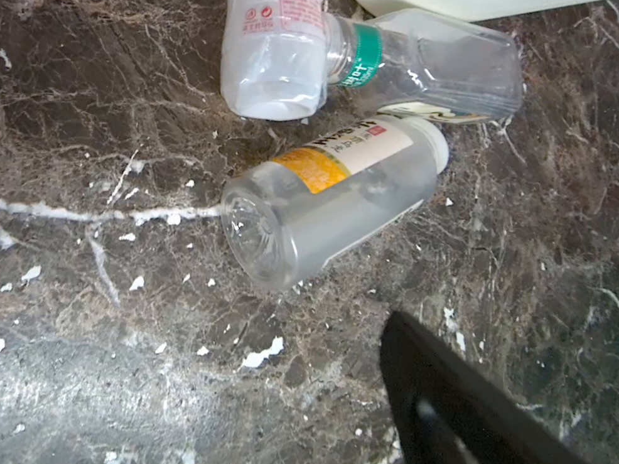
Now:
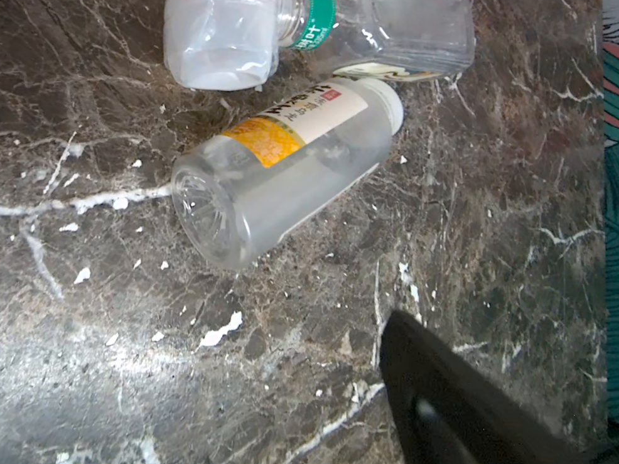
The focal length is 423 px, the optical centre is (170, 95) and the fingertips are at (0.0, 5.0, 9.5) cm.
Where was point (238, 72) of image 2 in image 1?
[290, 103]
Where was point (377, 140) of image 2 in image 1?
[421, 178]
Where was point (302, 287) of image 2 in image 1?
[343, 321]
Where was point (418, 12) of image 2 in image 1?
[464, 56]
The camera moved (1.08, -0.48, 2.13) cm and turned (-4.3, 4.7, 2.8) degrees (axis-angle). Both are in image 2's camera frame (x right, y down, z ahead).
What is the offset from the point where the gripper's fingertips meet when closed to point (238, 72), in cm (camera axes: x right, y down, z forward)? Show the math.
Match in image 1: (290, 103)
Lens distortion: small
With the camera's turn undone = (290, 103) rotated by (4.3, -4.7, -2.8) degrees = (253, 66)
Parallax in x = 253 − 238 = 15 px
Pixels from centre = 253 − 170 = 83 px
Depth = (focal length × move right − pixels from centre × move ahead) / parallax = (423 × 1.08 − 83 × 2.13) / 15 = (456.84 − 176.79) / 15 = 280.05 / 15 = 18.7 cm
Right of the camera = (x − centre x) × depth / focal length = (238 − 170) × 18.7 / 423 = 3.0 cm
Down from the camera = (y − centre y) × depth / focal length = (72 − 95) × 18.7 / 423 = -1.0 cm
Offset = (right, down, depth) − fingertips = (3.0, -1.0, 18.7) − (0.0, 5.0, 9.5) = (3.0, -6.0, 9.2) cm
Is that point where the fingertips would close? no
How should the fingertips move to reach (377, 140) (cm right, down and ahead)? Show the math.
Match in image 1: (421, 178)
Lens distortion: small
With the camera's turn undone = (421, 178) rotated by (4.3, -4.7, -2.8) degrees = (377, 132)
Parallax in y = 132 − 140 = -8 px, too small to triangulate
Depth ≈ 23.4 cm
Right of the camera = (x − centre x) × depth / focal length = (377 − 170) × 23.4 / 423 = 11.5 cm
Down from the camera = (y − centre y) × depth / focal length = (140 − 95) × 23.4 / 423 = 2.5 cm
Offset = (right, down, depth) − fingertips = (11.5, 2.5, 23.4) − (0.0, 5.0, 9.5) = (11.5, -2.5, 13.9) cm
Is that point where the fingertips would close? no
